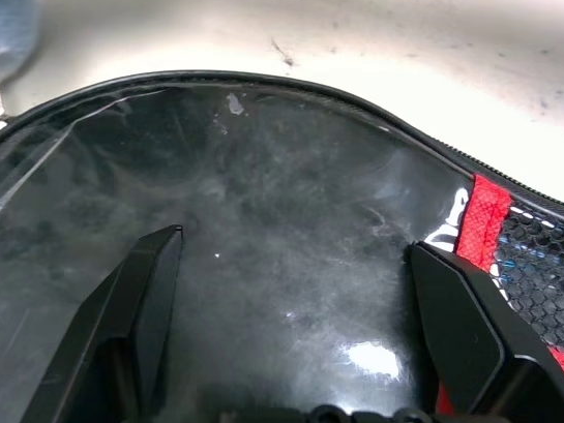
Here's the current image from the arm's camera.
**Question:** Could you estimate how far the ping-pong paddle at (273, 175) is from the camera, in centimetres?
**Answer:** 14.0

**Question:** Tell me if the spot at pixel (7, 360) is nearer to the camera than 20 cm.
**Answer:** yep

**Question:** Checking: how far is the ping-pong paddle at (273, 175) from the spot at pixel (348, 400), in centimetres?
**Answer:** 7.4

